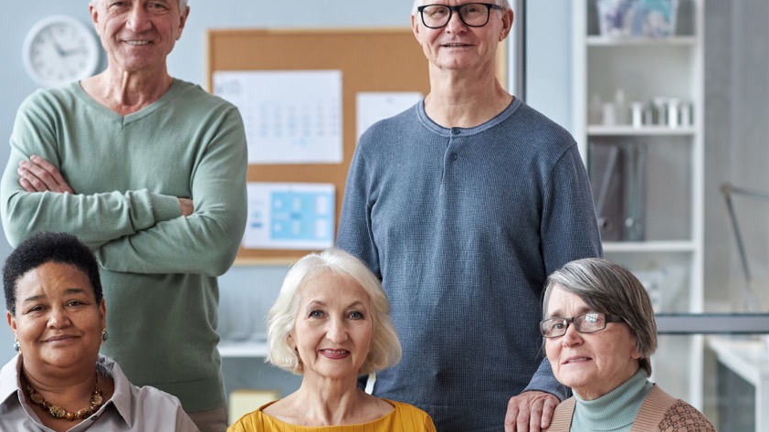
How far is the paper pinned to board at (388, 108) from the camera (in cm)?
476.2
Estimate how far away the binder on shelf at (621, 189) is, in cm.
321.1
